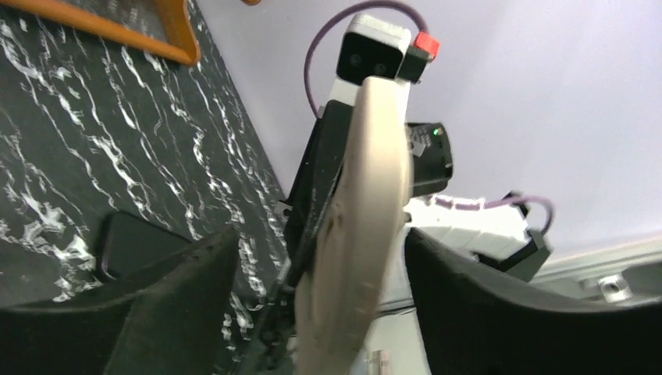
How far does the spot at [426, 339] sit from the spot at [304, 197]? I need it in millimeters. A rough figure will do.
Answer:
They're about 139mm apart.
How far does the spot at [426, 339] lie from the point of view of this shot? I need it in millimeters. A rough figure will do.
Answer:
Depth: 114mm.
Which object, the spot at [65, 183] or the spot at [567, 173], has more distance to the camera?
Answer:
The spot at [567, 173] is the more distant one.
What's the camera depth reading for the spot at [304, 197]? I need it in millimeters. A rough figure will do.
Answer:
Looks like 236mm.
Depth reading at the spot at [265, 76]? I need it in millimeters. A rough figure will do.
Answer:
741mm, roughly.
